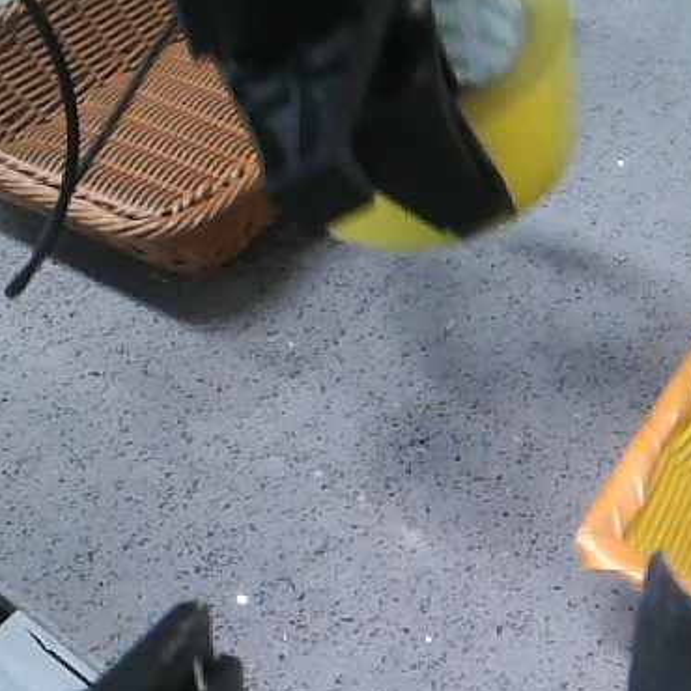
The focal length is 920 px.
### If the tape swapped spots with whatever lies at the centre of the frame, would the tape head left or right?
Left

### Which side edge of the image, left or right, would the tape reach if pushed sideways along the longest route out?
Left

